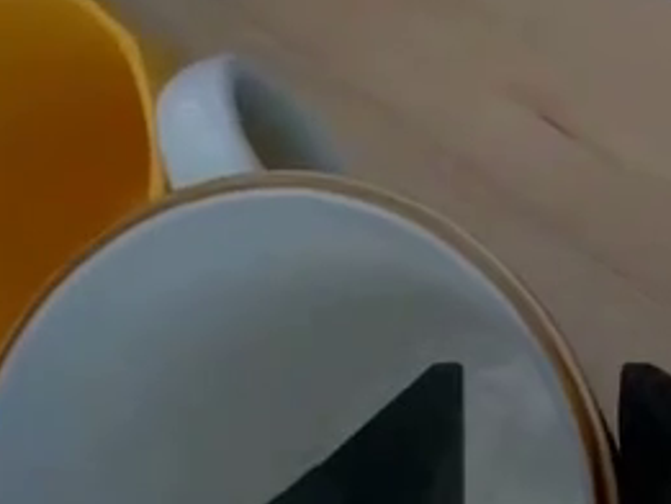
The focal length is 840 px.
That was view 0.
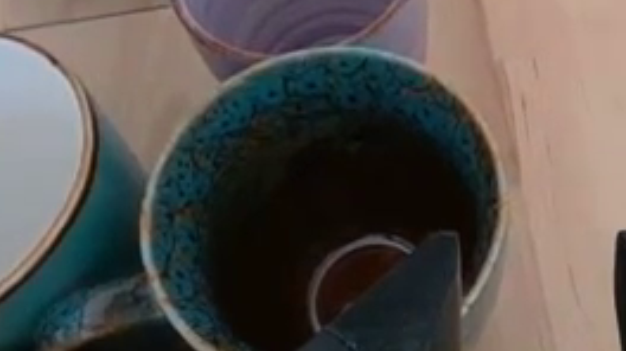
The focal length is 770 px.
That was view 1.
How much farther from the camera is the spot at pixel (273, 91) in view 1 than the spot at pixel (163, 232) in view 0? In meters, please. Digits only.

0.12

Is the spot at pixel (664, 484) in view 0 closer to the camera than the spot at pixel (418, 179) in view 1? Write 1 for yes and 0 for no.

1

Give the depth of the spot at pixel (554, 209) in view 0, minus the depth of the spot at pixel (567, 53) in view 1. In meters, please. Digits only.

-0.13

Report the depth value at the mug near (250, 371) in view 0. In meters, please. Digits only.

0.13

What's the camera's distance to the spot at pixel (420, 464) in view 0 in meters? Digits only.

0.07

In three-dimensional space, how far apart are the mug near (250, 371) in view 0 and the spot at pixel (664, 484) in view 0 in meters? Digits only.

0.07

